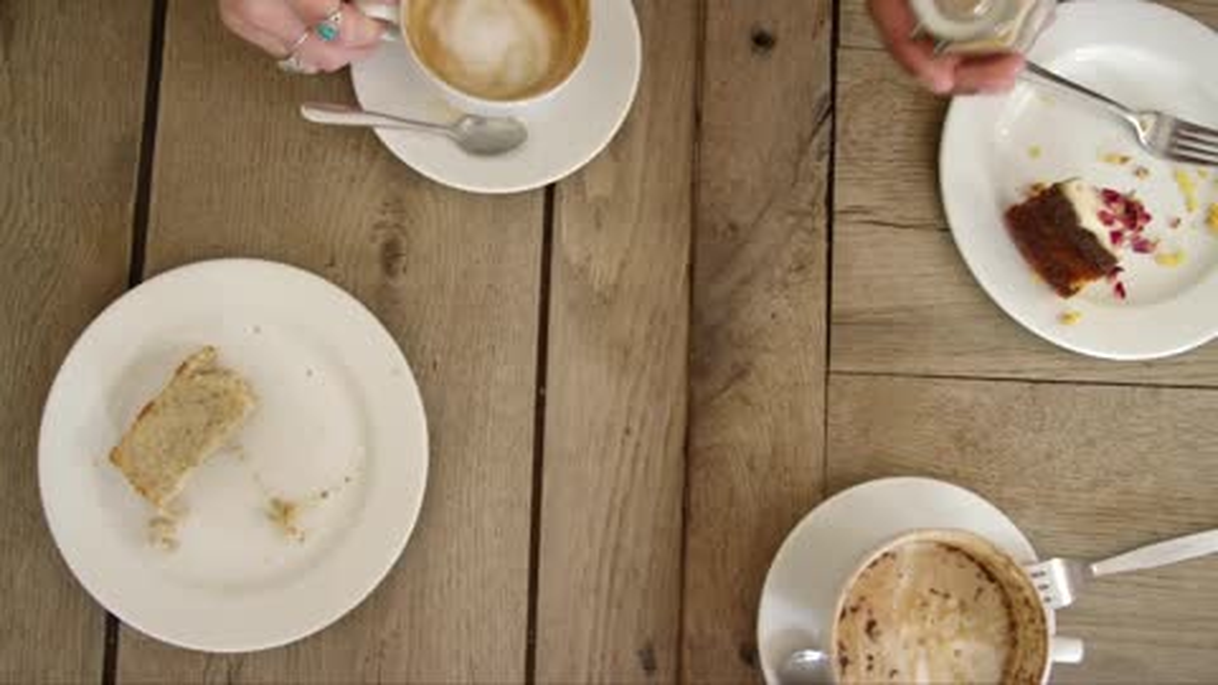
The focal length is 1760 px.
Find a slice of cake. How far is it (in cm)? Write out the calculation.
Position in the image: (183, 427)
Edge pixels: (133, 485), (229, 371)
Apparent span = √((229 - 133)² + (485 - 371)²) = 149 px
Real span ≈ 8.0 cm
Distance = focal length · real span / apparent span = 1760 · 8.0 / 149 = 94.5 cm
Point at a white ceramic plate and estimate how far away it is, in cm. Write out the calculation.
Position in the image: (277, 452)
Edge pixels: (135, 625), (348, 295)
Apparent span = √((348 - 135)² + (625 - 295)²) = 393 px
Real span ≈ 21.4 cm
Distance = focal length · real span / apparent span = 1760 · 21.4 / 393 = 95.8 cm
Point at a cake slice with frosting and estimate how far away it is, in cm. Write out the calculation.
Position in the image: (1069, 234)
Edge pixels: (1011, 209), (1117, 257)
Apparent span = √((1117 - 1011)² + (257 - 209)²) = 116 px
Real span ≈ 6.6 cm
Distance = focal length · real span / apparent span = 1760 · 6.6 / 116 = 100.1 cm
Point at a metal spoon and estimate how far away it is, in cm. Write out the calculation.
Position in the image: (458, 130)
Edge pixels: (300, 110), (526, 138)
Apparent span = √((526 - 300)² + (138 - 110)²) = 228 px
Real span ≈ 12.8 cm
Distance = focal length · real span / apparent span = 1760 · 12.8 / 228 = 98.8 cm
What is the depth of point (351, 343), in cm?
97.1
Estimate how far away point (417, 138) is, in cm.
98.7
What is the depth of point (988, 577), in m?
0.961
